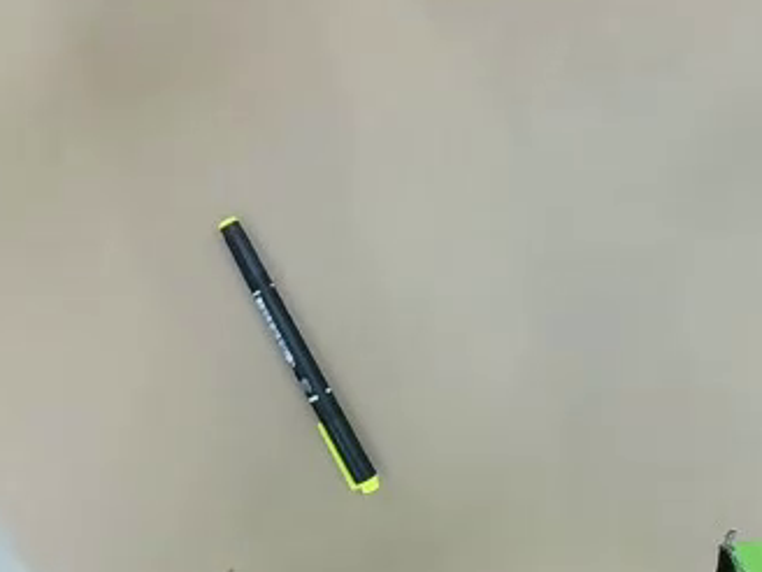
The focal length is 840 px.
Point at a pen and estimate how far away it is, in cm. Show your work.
Pixel: (338, 435)
Opposite edges: (222, 220), (370, 492)
Span in pixels = sqrt((370 - 222)^2 + (492 - 220)^2) = 310 px
Actual span: about 13.5 cm
Depth = focal length * actual span / span in pixels = 840 * 13.5 / 310 = 36.6 cm
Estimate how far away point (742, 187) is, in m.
0.380
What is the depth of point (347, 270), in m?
0.368
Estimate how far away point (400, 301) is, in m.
0.370
